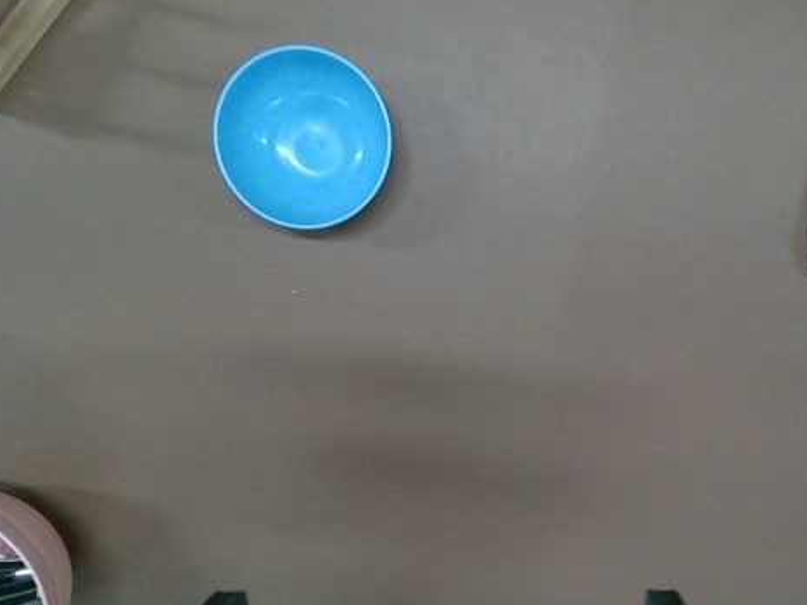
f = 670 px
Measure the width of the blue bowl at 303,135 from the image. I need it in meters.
0.135 meters.
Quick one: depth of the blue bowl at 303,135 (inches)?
21.4 inches.
